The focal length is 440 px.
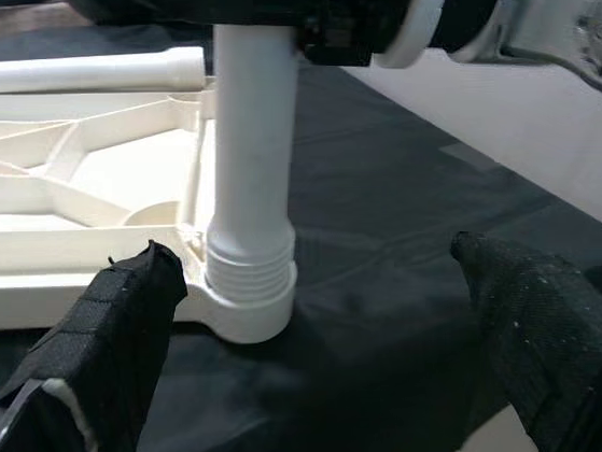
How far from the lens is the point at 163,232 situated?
27.1 centimetres

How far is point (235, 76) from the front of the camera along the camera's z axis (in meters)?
0.17

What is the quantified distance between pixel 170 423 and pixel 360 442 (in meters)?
0.11

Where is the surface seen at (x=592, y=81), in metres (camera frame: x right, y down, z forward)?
(0.107, -0.053, 0.160)

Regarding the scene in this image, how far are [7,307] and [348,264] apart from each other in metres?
0.21

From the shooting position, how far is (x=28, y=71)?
44.6cm

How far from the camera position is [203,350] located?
245mm

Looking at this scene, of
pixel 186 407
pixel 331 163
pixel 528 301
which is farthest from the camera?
pixel 331 163

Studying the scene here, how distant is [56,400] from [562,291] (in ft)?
0.25

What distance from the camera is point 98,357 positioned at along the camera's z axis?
0.07m

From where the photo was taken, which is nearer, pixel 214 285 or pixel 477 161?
pixel 214 285

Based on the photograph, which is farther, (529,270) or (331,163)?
(331,163)

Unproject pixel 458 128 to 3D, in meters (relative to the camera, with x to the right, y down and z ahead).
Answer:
(0.183, -0.114, 0.510)

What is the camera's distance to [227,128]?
0.603 feet

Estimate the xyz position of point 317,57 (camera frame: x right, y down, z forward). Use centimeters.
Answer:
(0.6, -6.7, 17.1)

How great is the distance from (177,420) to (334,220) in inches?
7.40

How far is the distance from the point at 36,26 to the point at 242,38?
1.04 m

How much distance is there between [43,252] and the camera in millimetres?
267

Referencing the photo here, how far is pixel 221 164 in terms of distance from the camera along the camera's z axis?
7.65 inches

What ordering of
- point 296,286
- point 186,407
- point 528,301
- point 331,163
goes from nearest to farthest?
point 528,301, point 186,407, point 296,286, point 331,163

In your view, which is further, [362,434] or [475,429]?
[475,429]

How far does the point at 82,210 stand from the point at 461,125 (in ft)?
1.34

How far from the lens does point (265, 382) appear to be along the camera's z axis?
0.761ft
